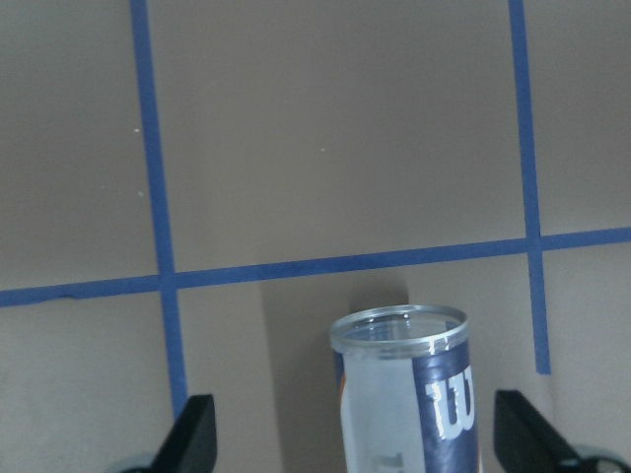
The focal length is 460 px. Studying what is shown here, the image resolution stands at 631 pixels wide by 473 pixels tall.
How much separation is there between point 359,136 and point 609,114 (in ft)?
0.555

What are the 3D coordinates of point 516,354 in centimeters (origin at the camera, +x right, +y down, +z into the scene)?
(13.0, 7.6, 29.9)

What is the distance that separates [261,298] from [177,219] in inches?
2.75

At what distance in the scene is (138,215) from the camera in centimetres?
27.4

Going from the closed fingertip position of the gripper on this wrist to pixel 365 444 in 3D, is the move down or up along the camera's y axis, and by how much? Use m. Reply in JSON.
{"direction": "down", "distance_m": 0.046}

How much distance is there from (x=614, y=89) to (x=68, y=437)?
410 mm

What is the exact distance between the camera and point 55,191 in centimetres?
26.9

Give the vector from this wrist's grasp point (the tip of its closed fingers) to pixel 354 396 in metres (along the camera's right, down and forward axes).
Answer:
(0.007, 0.022, 0.070)

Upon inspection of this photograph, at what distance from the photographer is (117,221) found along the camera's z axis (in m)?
0.273

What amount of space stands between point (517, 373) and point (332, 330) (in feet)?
0.428

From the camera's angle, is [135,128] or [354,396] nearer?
[354,396]

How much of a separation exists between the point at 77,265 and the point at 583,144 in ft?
1.077

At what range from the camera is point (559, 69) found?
29.8 cm

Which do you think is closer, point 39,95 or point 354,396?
point 354,396

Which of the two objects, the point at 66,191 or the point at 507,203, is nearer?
the point at 66,191

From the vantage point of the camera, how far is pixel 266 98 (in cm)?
28.0

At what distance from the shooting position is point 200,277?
27.9 centimetres

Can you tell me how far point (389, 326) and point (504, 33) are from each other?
7.94 inches

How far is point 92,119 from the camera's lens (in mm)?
271

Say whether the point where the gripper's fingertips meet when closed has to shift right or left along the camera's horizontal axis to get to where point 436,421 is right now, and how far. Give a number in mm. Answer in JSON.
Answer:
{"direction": "right", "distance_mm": 45}

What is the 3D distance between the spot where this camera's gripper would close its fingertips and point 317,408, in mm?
137

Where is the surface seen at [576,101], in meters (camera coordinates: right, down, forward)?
(0.170, -0.090, 0.299)

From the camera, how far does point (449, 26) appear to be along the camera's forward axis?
0.291 m

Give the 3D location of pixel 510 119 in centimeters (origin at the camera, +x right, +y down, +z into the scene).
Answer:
(12.5, -7.7, 29.6)

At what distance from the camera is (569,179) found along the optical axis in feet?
0.985
